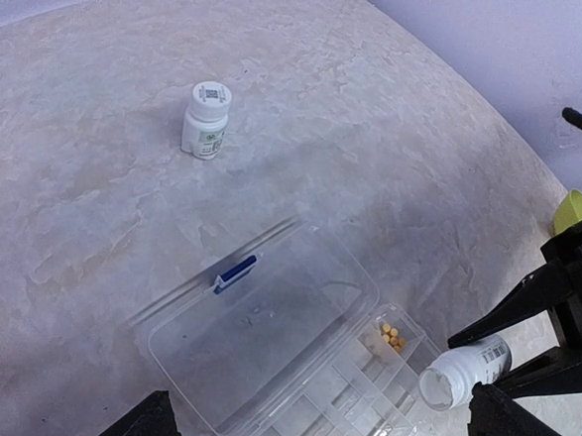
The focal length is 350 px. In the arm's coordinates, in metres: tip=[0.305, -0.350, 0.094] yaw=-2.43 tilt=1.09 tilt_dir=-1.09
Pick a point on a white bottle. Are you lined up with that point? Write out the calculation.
White bottle: pixel (205, 119)
Where the gripper would land if lowered vertically: (258, 424)
Offset right in the image ≈ -0.055 m
Offset up in the image ≈ 0.164 m
Image right, in the arm's axes = (cos(yaw), sin(yaw)) = (cos(-2.43), sin(-2.43)) = (-0.757, -0.653)
Image up, in the arm's axes = (-sin(yaw), cos(yaw)) = (0.653, -0.757)
Move = offset right × image right + offset up × image up = -0.055 × (-0.757, -0.653) + 0.164 × (0.653, -0.757) = (0.149, -0.088) m
Goal = tip + move = (0.305, -0.350) + (0.149, -0.088) = (0.454, -0.438) m
Length of the move = √(0.149² + (-0.088)²) = 0.173 m
Lined up (within 0.02 m)? 0.173 ≥ 0.02, so no
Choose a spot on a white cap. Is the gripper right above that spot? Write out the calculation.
White cap: pixel (210, 99)
Where the gripper would land if lowered vertically: (258, 424)
Offset right in the image ≈ -0.056 m
Offset up in the image ≈ 0.170 m
Image right, in the arm's axes = (cos(yaw), sin(yaw)) = (cos(-2.43), sin(-2.43)) = (-0.757, -0.653)
Image up, in the arm's axes = (-sin(yaw), cos(yaw)) = (0.653, -0.757)
Move = offset right × image right + offset up × image up = -0.056 × (-0.757, -0.653) + 0.170 × (0.653, -0.757) = (0.153, -0.092) m
Goal = tip + move = (0.305, -0.350) + (0.153, -0.092) = (0.458, -0.442) m
Length of the move = √(0.153² + (-0.092)²) = 0.179 m
Lined up (within 0.02 m)? 0.179 ≥ 0.02, so no
